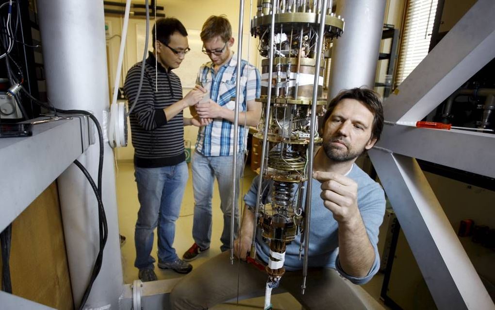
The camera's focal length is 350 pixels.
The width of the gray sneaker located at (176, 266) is 0.3 feet.
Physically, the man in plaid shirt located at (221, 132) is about 4.9 feet in length.
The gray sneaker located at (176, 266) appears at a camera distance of 7.6 feet.
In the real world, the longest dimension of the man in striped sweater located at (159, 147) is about 5.1 feet.
